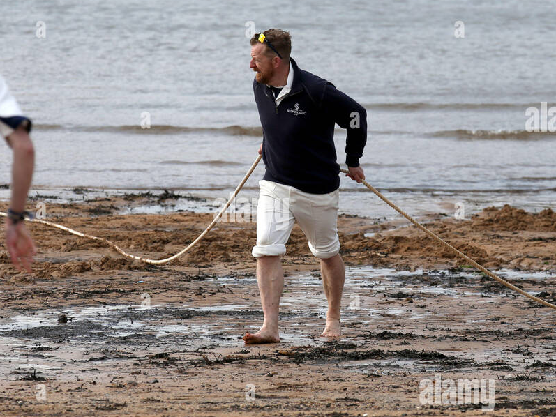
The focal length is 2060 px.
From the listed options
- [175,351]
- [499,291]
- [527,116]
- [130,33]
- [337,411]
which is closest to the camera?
[337,411]

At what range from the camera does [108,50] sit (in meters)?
53.8

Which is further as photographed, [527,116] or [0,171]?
[527,116]

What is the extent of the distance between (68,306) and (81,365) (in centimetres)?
335

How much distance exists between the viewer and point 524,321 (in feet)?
52.1

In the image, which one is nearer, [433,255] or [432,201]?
[433,255]

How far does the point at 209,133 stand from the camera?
3942 cm

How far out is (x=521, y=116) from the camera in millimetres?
43861

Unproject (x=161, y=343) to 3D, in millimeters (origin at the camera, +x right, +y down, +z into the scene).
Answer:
(-809, 937, 14305)

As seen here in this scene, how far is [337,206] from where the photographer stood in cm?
1426

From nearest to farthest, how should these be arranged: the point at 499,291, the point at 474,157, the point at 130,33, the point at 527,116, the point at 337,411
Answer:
the point at 337,411 → the point at 499,291 → the point at 474,157 → the point at 527,116 → the point at 130,33

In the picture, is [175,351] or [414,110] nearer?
[175,351]

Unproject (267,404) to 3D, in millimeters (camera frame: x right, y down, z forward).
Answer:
(-57, 1073, 11265)

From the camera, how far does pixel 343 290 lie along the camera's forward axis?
17.7 m

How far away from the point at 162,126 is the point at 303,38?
734 inches

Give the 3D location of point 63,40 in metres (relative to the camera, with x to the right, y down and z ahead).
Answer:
(-5.77, -4.52, 55.64)

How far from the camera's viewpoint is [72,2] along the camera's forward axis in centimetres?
6492

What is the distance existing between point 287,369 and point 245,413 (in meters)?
2.19

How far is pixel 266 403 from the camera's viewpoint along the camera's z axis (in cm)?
1133

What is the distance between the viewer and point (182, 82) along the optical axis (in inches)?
1908

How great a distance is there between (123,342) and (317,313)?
241 cm

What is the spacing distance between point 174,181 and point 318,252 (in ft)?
53.3

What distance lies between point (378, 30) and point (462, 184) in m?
30.4
